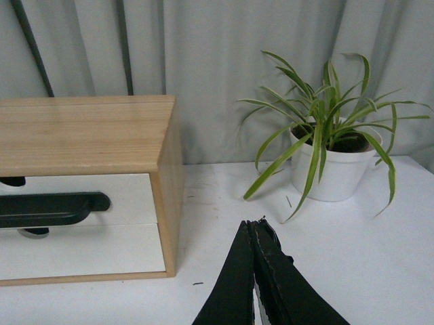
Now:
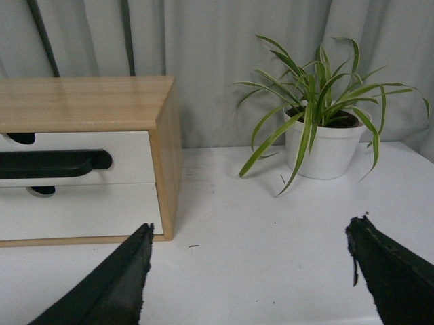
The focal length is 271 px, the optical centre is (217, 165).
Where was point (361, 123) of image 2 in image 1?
[371, 147]
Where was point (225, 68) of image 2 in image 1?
[228, 85]
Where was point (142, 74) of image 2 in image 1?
[141, 92]
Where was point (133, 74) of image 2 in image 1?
[132, 91]
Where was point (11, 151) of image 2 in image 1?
[0, 194]
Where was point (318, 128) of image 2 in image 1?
[327, 152]
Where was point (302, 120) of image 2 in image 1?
[310, 142]
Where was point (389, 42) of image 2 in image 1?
[401, 58]
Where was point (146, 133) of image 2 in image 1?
[147, 175]
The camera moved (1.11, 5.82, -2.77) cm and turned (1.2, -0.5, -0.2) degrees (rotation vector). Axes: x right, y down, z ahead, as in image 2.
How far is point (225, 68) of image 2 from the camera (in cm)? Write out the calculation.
Match in image 1: (228, 85)
Lens distortion: small
With the camera's turn undone = (228, 85) rotated by (-1.2, 0.5, 0.2) degrees = (231, 91)
Parallax in y = 91 - 68 = 23 px
Pixels from centre = 91 - 165 = -74 px
Depth = (focal length × move down - pixels from centre × move ahead) / parallax = (271 × 5.82 - (-74) × (-2.77)) / 23 = (1577.22 - 204.98) / 23 = 1372.24 / 23 = 59.7 cm
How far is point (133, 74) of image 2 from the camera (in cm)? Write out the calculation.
Match in image 1: (132, 91)
Lens distortion: small
With the camera's turn undone = (132, 91) rotated by (-1.2, 0.5, 0.2) degrees = (135, 97)
Parallax in y = 97 - 74 = 23 px
Pixels from centre = 97 - 165 = -68 px
Depth = (focal length × move down - pixels from centre × move ahead) / parallax = (271 × 5.82 - (-68) × (-2.77)) / 23 = (1577.22 - 188.36) / 23 = 1388.86 / 23 = 60.4 cm
